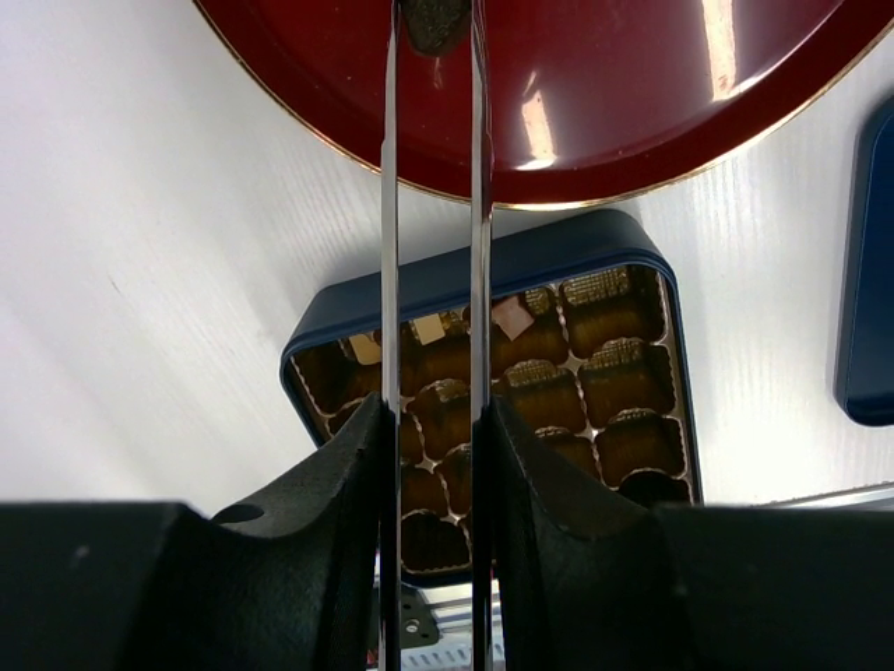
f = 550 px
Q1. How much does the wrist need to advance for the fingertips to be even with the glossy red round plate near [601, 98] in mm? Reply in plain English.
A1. Projected onto the approach axis, the distance from the fingertips to the glossy red round plate near [601, 98] comes to 149 mm.

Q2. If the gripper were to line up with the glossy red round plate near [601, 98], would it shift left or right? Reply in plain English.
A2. Horizontally, the glossy red round plate near [601, 98] is offset from the gripper to the right.

